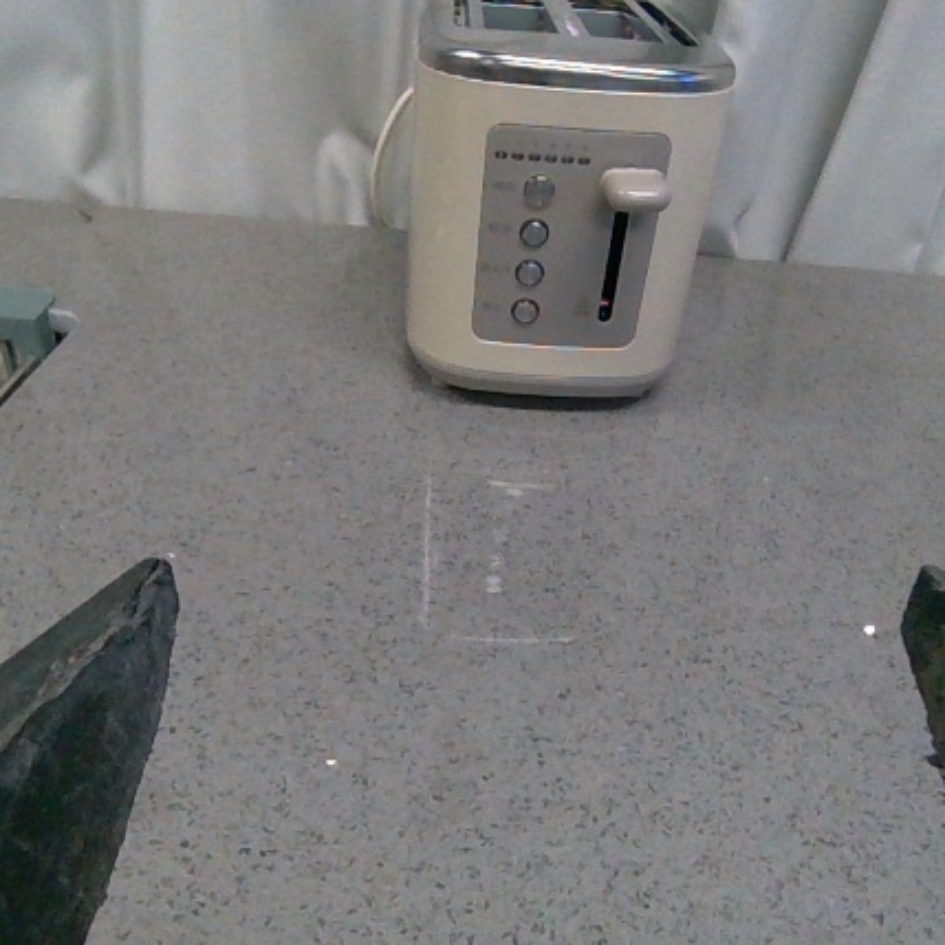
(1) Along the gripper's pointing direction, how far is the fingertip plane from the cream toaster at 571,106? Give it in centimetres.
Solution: 34 cm
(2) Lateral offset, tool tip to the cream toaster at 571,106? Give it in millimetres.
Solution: 45 mm to the right
